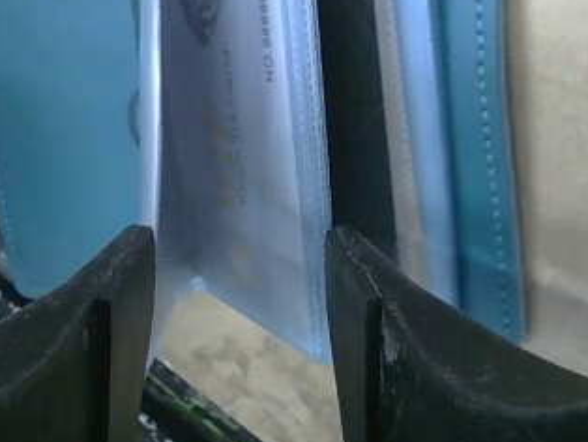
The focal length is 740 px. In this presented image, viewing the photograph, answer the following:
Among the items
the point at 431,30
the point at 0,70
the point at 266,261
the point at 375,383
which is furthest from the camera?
the point at 0,70

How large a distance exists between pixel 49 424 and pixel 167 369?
0.203 m

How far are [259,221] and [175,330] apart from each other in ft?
0.320

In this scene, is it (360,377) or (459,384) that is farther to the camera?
(360,377)

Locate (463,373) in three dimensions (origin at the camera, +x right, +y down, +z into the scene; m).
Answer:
(0.017, 0.016, 0.079)

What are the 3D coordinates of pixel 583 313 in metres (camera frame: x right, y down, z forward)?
(0.057, 0.018, 0.152)

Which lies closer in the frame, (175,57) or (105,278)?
(105,278)

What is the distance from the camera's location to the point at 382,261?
4.83 inches

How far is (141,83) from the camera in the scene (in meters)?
0.172

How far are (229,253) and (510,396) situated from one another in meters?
0.119

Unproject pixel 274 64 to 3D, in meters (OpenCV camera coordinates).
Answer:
(-0.004, -0.033, 0.153)

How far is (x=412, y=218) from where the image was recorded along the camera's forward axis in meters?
0.157

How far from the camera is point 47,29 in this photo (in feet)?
0.627

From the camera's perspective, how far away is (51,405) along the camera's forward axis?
7.2 cm

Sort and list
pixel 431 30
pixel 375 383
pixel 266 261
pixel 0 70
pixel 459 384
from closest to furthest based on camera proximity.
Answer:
pixel 459 384 → pixel 375 383 → pixel 431 30 → pixel 266 261 → pixel 0 70

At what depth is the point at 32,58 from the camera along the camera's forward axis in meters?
0.195

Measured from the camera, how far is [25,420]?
64mm

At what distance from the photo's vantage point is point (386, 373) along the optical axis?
0.298 ft

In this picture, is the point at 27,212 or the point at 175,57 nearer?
the point at 175,57

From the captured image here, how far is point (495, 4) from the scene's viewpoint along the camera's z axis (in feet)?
0.452

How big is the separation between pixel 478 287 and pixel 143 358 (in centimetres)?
7.2

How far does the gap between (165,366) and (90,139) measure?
0.101 metres
